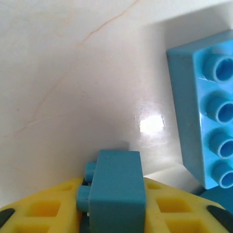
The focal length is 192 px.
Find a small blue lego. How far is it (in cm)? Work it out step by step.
Pixel: (116, 177)
Endpoints: (78, 191), (144, 191)
Span in pixels = 144 - 78 = 66 px
Physical span: about 2.5 cm
Depth = focal length * physical span / span in pixels = 192 * 2.5 / 66 = 7.3 cm
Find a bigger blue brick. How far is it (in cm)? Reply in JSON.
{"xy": [218, 125], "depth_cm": 7.4}
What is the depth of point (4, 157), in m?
0.08
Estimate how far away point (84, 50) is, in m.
0.07
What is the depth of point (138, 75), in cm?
8.1
